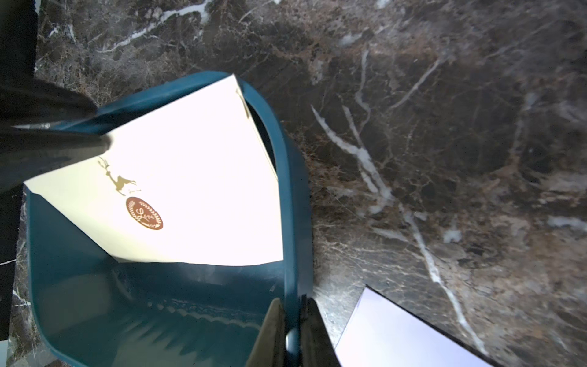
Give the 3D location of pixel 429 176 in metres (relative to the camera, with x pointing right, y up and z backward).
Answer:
(0.081, 0.006, -0.121)

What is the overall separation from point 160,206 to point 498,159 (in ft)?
0.687

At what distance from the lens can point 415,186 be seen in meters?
0.123

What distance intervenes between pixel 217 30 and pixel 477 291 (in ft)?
0.838

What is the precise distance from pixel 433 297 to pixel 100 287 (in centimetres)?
28.4

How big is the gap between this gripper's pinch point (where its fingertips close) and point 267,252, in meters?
0.058

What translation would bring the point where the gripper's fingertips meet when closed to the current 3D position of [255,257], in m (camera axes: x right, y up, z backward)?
(-0.027, 0.002, -0.061)

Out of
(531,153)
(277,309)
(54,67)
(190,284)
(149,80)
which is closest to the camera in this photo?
(277,309)

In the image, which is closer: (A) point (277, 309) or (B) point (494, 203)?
(A) point (277, 309)

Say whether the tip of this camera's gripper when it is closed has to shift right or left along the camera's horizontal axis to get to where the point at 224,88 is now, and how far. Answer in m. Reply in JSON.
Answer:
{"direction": "left", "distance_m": 0.030}

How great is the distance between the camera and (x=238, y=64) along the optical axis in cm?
17.2

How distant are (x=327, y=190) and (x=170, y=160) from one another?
0.100 m

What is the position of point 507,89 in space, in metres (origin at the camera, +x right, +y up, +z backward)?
(0.113, 0.048, -0.107)

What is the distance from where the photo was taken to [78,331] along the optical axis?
17.4cm

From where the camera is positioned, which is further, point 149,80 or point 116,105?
point 149,80

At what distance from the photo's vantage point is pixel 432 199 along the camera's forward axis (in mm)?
120

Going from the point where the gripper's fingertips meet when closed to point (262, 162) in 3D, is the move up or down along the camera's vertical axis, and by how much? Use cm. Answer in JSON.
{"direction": "up", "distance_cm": 6.3}

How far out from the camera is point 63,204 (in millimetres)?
175

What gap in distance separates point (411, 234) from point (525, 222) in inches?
2.04

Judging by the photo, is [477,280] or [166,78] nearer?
[477,280]

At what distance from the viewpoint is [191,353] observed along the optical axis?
5.81 inches

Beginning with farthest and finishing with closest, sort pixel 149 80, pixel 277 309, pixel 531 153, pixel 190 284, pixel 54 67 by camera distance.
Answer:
pixel 54 67 > pixel 149 80 > pixel 190 284 > pixel 531 153 > pixel 277 309

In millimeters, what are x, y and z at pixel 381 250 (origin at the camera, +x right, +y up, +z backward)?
(58, -37, -131)

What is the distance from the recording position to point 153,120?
0.106 metres

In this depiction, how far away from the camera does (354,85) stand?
0.448 feet

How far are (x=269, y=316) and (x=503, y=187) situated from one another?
132 mm

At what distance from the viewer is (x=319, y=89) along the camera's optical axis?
14.6 centimetres
